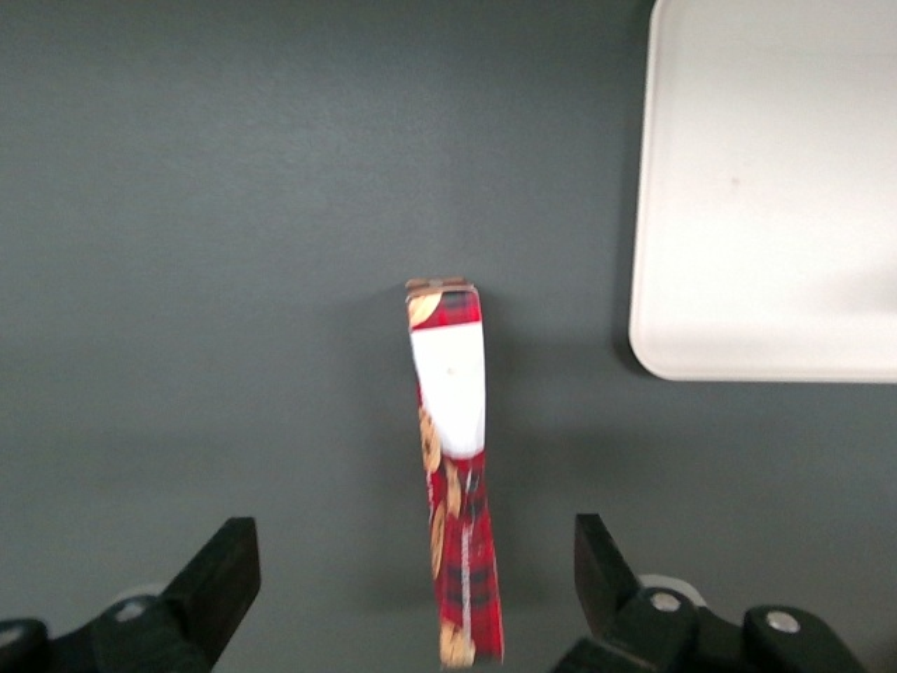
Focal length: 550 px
If the robot turned its wrist camera as little as possible so that the tray at [757, 184] ended up dead centre, would it turn right or left?
A) left
B) right
B) right
To bring the tray at [757, 184] to the middle of the view, should the viewport pan right or left?
A) left
B) right
B) right
